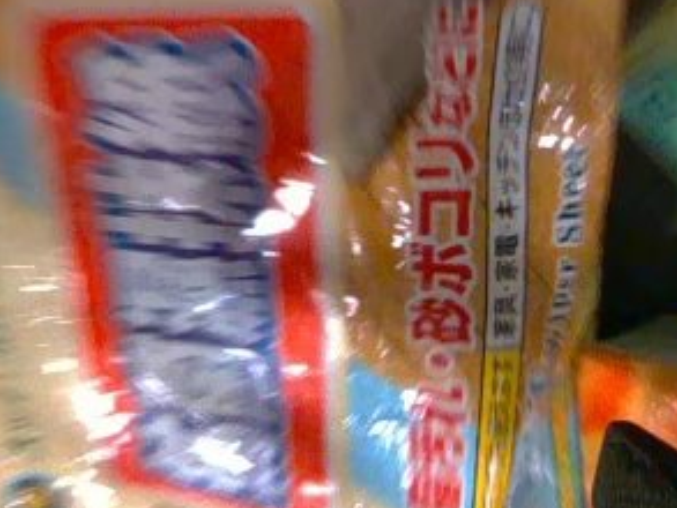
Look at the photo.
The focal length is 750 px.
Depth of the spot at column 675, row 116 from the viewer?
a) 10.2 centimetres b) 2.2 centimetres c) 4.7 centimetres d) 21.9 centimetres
a) 10.2 centimetres
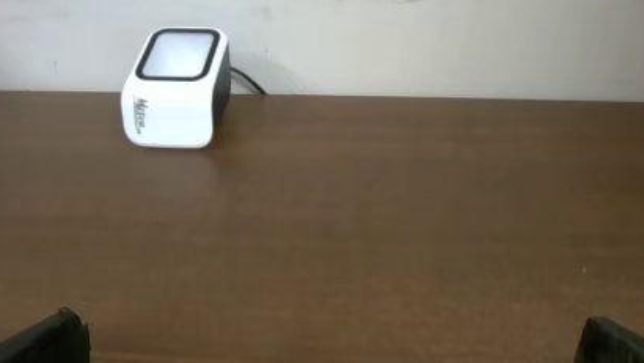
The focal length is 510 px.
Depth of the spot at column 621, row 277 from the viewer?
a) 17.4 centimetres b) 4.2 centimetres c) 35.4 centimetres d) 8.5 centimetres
c) 35.4 centimetres
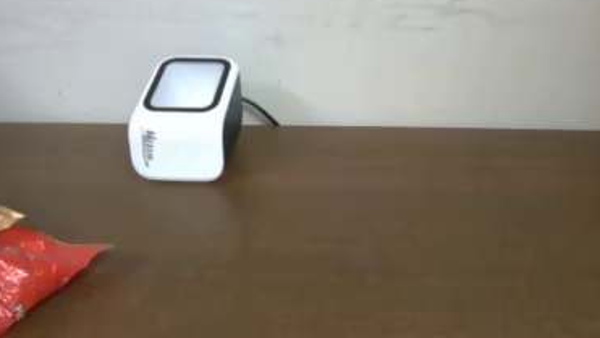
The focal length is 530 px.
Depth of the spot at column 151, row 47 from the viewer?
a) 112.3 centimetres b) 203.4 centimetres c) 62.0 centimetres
c) 62.0 centimetres
